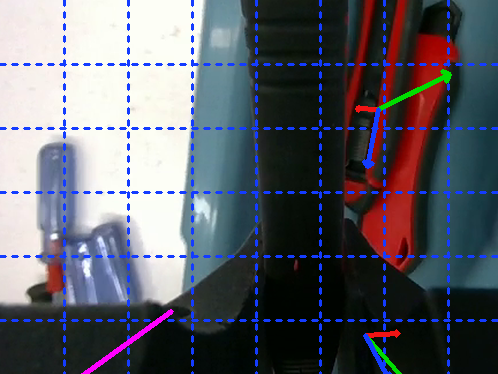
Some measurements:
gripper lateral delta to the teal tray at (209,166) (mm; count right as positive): -39
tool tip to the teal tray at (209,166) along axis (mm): 42
